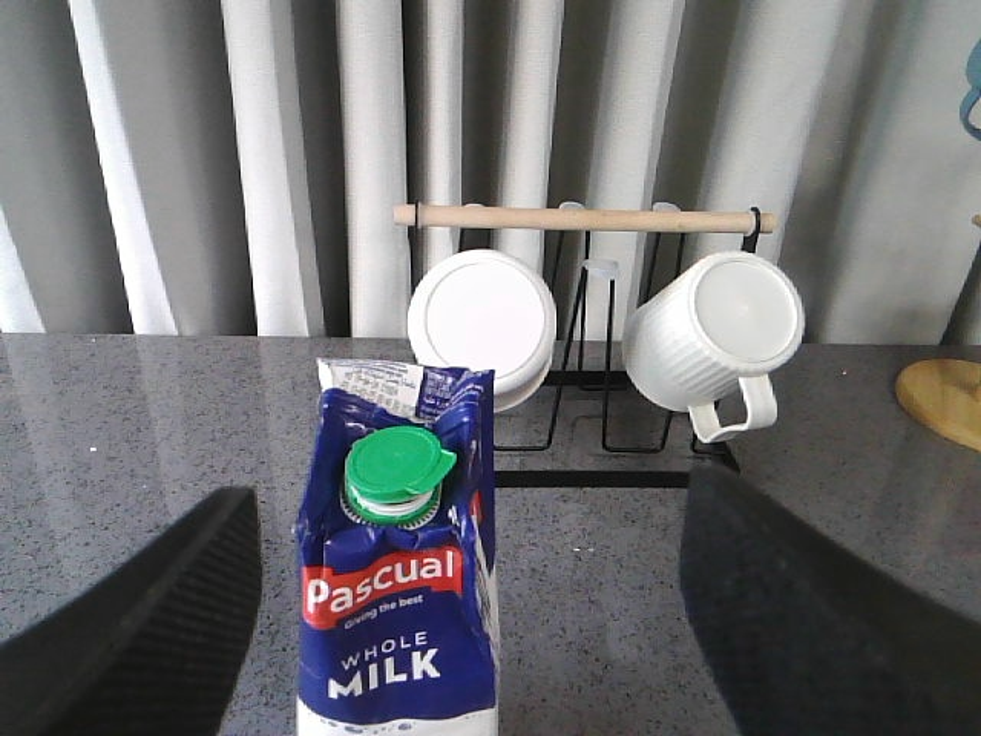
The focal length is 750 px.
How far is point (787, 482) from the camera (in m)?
0.533
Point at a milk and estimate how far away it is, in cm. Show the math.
Position in the image: (402, 600)
Edge pixels: (298, 547), (495, 547)
Apparent span = 495 - 298 = 197 px
Physical span ≈ 6.1 cm
Depth = focal length × physical span / apparent span = 750 × 6.1 / 197 = 23.2 cm
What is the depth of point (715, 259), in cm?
43.7
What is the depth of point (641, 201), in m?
0.617
